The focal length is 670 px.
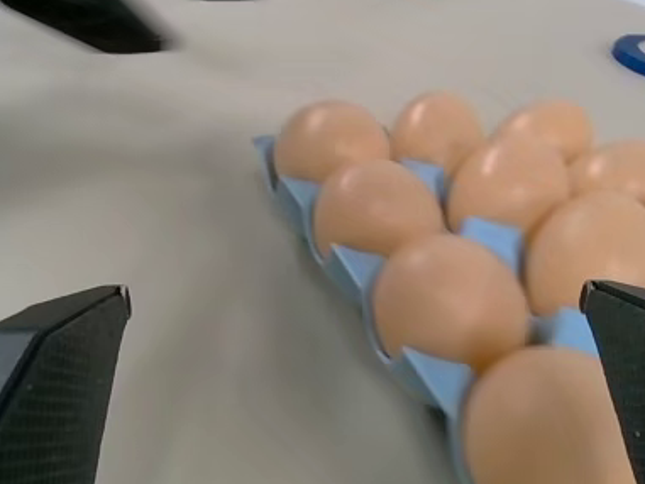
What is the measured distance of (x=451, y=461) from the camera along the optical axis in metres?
0.178

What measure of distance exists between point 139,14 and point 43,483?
0.696 ft

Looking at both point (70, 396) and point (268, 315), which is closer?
point (70, 396)

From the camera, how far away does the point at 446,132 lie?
26.7cm

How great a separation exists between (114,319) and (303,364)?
0.374 feet

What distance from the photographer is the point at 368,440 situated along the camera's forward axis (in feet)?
0.595

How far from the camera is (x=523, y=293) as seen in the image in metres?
0.189

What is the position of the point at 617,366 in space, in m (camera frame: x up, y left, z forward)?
(-0.018, -0.042, 0.094)

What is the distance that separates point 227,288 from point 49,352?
158 mm

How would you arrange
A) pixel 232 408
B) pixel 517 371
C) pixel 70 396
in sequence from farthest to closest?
pixel 232 408, pixel 517 371, pixel 70 396

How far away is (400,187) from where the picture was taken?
0.707 ft

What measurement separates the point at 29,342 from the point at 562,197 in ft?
0.645

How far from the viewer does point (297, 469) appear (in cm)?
17.0

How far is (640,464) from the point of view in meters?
0.087

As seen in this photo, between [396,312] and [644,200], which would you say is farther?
[644,200]

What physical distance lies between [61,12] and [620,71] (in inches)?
17.26

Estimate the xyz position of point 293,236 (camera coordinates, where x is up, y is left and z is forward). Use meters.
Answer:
(0.002, 0.011, 0.266)

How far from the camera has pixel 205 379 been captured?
0.635 ft

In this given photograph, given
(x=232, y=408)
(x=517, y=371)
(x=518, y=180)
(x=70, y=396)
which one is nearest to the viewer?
(x=70, y=396)

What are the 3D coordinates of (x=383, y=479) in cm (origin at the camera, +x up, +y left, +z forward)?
(-6.1, -1.6, 17.0)

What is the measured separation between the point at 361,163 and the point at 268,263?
5.4 cm

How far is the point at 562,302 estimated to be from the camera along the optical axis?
19.1 cm
